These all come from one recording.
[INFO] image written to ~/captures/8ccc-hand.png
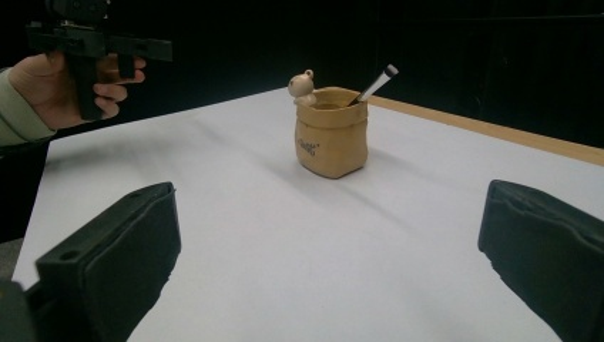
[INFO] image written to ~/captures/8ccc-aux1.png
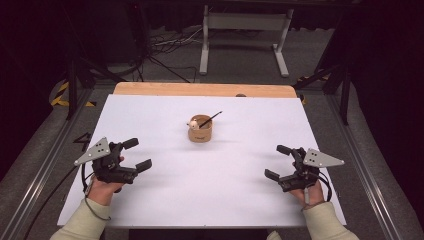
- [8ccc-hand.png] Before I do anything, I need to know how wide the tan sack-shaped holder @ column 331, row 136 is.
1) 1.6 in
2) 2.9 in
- 2)
